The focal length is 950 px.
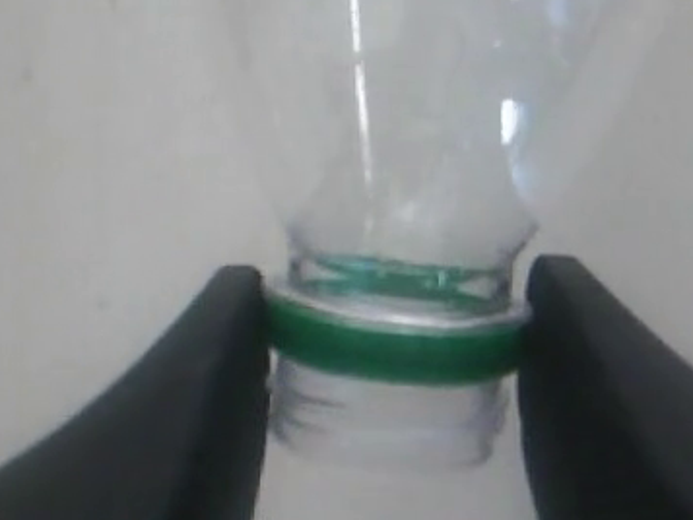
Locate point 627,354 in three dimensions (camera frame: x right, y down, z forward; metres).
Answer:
(0.029, 0.010, 0.098)

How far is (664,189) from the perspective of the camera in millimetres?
166

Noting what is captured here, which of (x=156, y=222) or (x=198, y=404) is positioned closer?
(x=198, y=404)

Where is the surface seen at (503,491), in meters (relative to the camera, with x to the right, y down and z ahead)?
(0.027, 0.040, 0.169)

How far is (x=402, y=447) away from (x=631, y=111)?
0.083 m

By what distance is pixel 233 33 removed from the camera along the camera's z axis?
0.184 m

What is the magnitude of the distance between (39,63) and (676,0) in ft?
0.413

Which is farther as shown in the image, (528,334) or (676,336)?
(676,336)

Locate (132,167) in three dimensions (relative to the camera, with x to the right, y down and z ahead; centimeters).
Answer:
(-4.2, -1.8, 19.0)

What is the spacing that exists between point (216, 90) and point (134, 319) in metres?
0.047

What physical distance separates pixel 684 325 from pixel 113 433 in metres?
0.110

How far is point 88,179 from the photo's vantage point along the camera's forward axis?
0.631 feet

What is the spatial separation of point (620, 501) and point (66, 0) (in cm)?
15.4

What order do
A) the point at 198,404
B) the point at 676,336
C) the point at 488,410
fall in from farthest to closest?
the point at 676,336 → the point at 488,410 → the point at 198,404

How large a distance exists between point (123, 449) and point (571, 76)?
11.2cm

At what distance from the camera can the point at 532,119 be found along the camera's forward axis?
167 millimetres

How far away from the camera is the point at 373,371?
4.39 inches

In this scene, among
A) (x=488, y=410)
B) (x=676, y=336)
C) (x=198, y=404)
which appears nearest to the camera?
(x=198, y=404)

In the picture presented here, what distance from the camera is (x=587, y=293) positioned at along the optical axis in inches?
4.46

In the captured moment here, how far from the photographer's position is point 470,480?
0.170 m

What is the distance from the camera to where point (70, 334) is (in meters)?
0.191

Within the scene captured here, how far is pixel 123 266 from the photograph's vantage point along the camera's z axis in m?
0.189

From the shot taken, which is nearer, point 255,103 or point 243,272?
point 243,272
